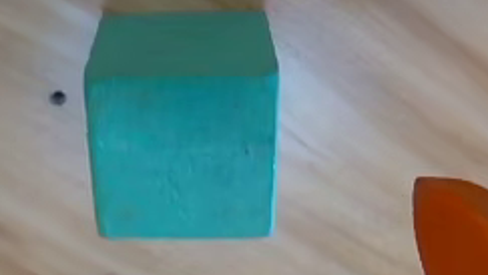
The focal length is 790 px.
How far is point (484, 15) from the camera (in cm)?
19.1
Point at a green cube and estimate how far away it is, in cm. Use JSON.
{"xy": [181, 125], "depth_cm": 16.4}
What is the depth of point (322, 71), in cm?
20.1
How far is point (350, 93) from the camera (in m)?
0.203
